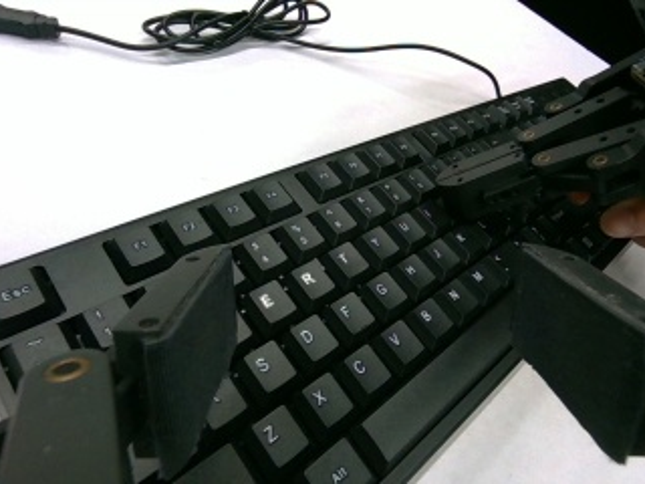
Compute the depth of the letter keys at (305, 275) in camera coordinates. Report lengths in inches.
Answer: 6.6
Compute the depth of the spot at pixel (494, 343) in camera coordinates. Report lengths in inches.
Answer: 6.9
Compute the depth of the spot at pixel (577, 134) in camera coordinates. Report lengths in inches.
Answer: 8.0
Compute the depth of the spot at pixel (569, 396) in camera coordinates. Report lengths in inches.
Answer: 3.2
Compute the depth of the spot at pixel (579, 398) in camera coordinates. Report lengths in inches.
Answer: 3.1
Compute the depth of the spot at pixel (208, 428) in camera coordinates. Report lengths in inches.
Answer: 5.0
